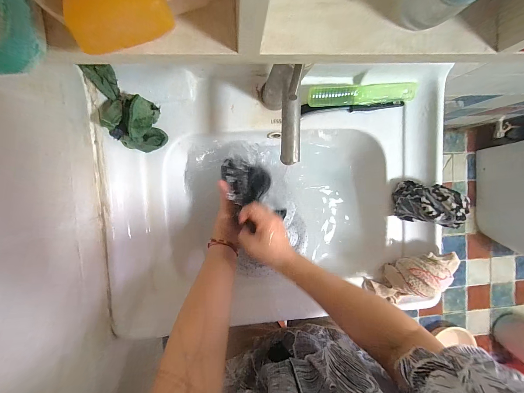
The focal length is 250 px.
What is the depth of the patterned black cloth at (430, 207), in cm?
44.5
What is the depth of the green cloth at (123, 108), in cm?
39.3
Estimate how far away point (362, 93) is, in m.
0.445
